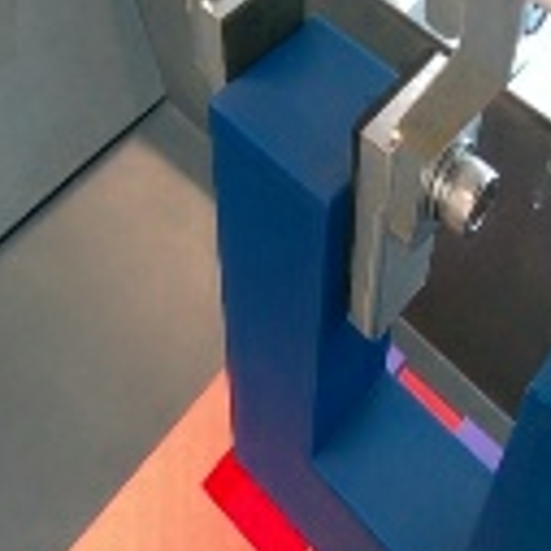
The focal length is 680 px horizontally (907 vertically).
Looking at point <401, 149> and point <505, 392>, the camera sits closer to point <401, 149>.
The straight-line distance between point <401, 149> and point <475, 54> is 17mm.
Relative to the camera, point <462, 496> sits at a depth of 172mm.
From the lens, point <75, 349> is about 495mm away.
